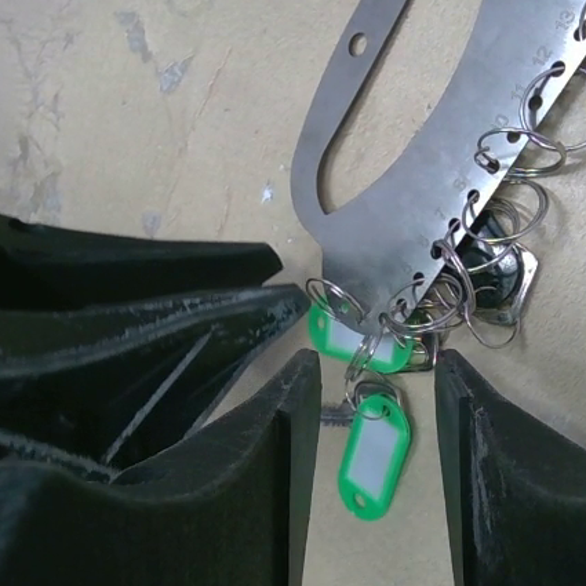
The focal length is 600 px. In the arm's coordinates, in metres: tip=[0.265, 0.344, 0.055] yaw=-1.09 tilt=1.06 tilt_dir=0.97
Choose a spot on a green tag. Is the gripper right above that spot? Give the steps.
Green tag: pixel (378, 437)
Going straight down, the gripper lands at: (466, 348)
Offset right in the picture ≈ -0.032 m
Offset up in the picture ≈ -0.032 m
Picture right, in the arm's axes = (cos(yaw), sin(yaw)) = (cos(-1.09), sin(-1.09)) = (0.462, -0.887)
Picture up, in the arm's axes = (-sin(yaw), cos(yaw)) = (0.887, 0.462)
Move = offset right · picture right + offset up · picture up = -0.032 · (0.462, -0.887) + (-0.032) · (0.887, 0.462) = (-0.043, 0.014) m
Goal = tip + move = (0.265, 0.344) + (-0.043, 0.014) = (0.222, 0.358) m
Distance to move = √((-0.043)² + 0.014²) = 0.045 m
Lined up (within 0.02 m)? 0.045 ≥ 0.02, so no
